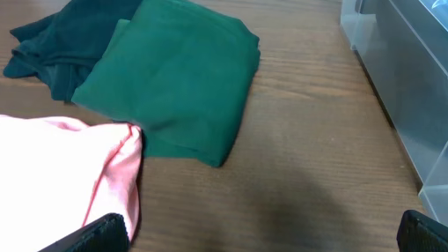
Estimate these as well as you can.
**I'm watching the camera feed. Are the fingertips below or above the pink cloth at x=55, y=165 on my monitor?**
below

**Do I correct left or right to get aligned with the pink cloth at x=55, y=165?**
left

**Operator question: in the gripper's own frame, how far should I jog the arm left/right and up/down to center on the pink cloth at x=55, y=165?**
142 mm left / 41 mm down

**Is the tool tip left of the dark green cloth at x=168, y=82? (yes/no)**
no

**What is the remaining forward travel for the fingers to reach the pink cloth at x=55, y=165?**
around 97 mm

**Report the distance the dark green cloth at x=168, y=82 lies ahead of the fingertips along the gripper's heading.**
around 159 mm

